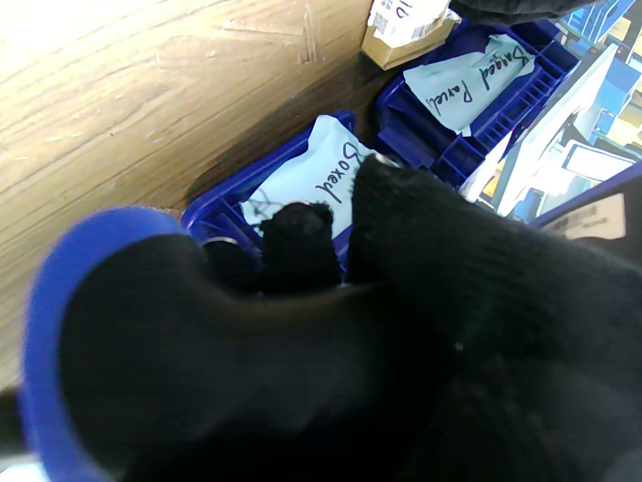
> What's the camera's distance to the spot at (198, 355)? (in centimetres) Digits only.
6.9
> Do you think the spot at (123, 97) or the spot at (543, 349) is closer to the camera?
spot at (543, 349)
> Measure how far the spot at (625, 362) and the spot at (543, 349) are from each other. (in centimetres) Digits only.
1.4
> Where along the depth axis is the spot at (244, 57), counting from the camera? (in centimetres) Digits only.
24.1
